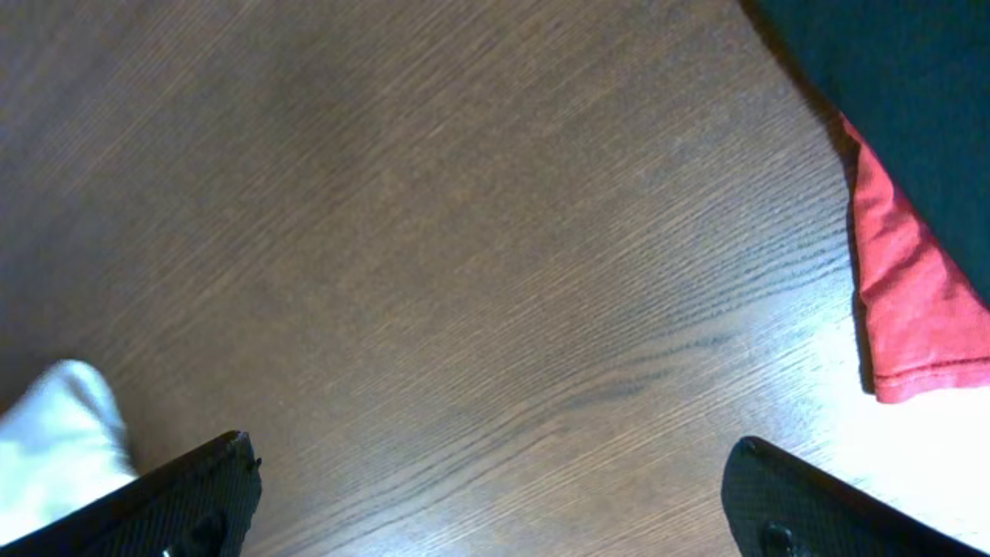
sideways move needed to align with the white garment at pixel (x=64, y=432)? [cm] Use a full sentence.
Relative to the jaws, the side-to-side position of the white garment at pixel (x=64, y=432) is 28.2 cm left.
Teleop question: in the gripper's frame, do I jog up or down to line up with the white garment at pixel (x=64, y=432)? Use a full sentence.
To aim directly at the white garment at pixel (x=64, y=432), the end effector must shift, in its own frame, down.
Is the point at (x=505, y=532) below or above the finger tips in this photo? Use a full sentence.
The point at (x=505, y=532) appears below the finger tips in the photo.
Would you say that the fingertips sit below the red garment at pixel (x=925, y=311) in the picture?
Yes.
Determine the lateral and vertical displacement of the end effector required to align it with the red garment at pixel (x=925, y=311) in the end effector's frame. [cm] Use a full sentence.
The sideways and vertical offset from the gripper's axis to the red garment at pixel (x=925, y=311) is 19.7 cm right and 3.7 cm down.
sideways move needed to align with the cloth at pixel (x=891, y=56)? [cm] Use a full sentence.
Relative to the jaws, the side-to-side position of the cloth at pixel (x=891, y=56) is 16.2 cm right.
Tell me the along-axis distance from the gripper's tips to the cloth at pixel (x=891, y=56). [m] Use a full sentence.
The gripper's remaining advance to be level with the cloth at pixel (x=891, y=56) is 0.150 m.
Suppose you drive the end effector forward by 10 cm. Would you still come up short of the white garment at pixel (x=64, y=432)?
yes
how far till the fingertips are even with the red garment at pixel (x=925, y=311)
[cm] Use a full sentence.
The red garment at pixel (x=925, y=311) lies ahead of the gripper tips, along the gripper axis, by 12.8 cm.
